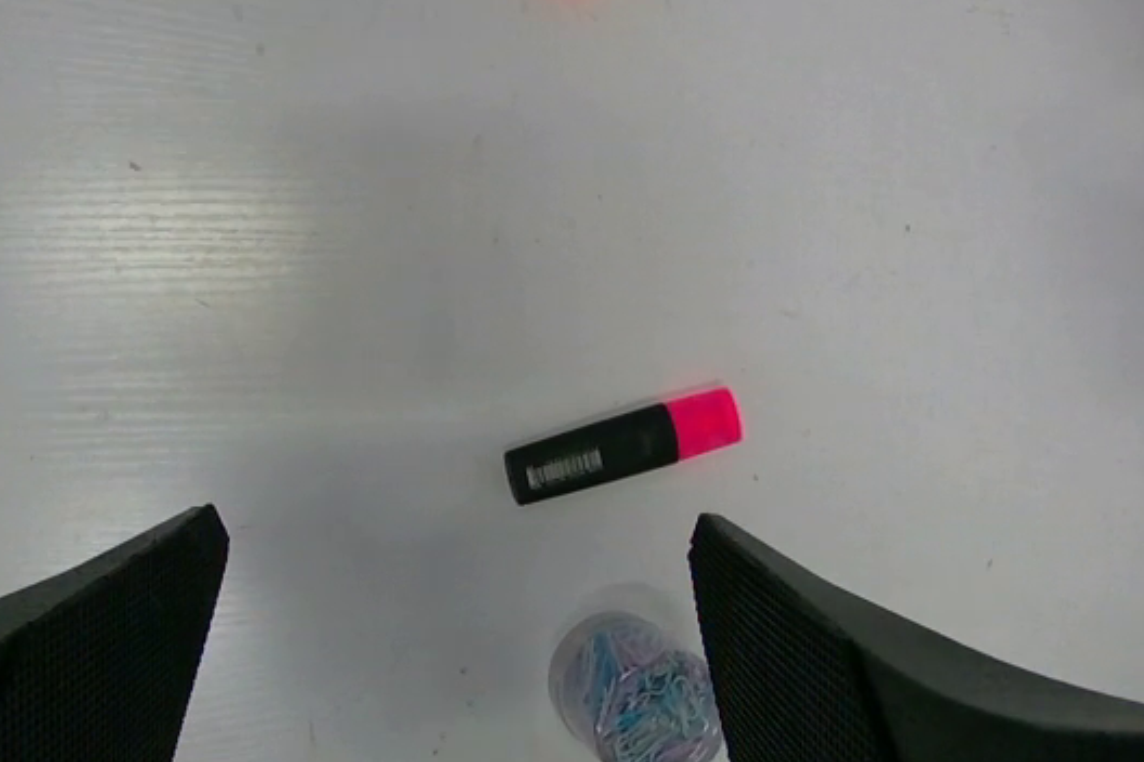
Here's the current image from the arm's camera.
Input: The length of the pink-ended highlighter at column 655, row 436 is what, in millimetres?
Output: 105 millimetres
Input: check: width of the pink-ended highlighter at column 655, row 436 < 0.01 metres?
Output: No
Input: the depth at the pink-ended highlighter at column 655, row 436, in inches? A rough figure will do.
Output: 14 inches
